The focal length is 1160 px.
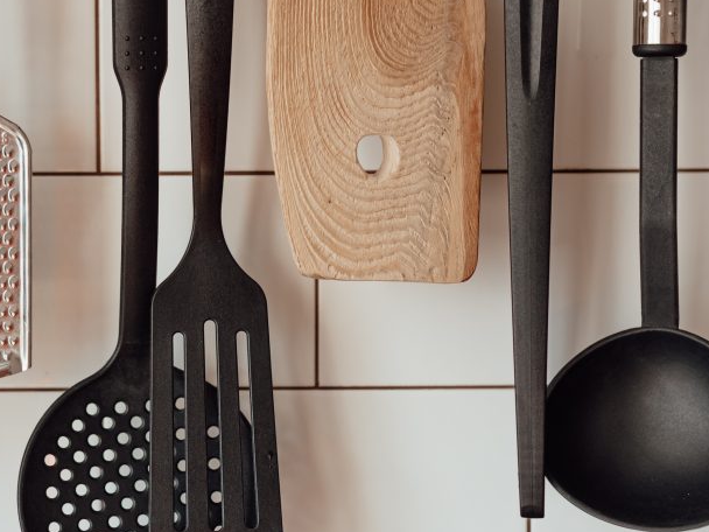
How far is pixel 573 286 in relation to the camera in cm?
82

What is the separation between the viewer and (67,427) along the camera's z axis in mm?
750

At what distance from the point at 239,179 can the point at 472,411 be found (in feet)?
0.74

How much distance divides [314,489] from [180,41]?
32 centimetres

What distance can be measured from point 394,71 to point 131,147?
0.17m

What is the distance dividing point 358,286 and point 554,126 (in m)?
0.17

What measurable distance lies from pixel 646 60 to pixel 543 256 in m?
0.14

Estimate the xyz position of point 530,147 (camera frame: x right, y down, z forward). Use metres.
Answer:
(0.11, -0.07, 0.72)

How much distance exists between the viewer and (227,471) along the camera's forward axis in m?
0.73

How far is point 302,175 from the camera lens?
2.35 feet

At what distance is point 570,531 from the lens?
84cm

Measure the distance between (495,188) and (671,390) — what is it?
0.17 meters

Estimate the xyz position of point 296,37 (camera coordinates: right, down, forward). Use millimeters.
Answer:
(-35, -140, 706)

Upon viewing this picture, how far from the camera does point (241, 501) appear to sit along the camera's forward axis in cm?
73

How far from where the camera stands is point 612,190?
812 millimetres

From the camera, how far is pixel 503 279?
809 mm

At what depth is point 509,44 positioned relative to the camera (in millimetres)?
720

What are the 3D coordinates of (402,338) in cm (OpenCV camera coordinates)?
(3, 5, 81)
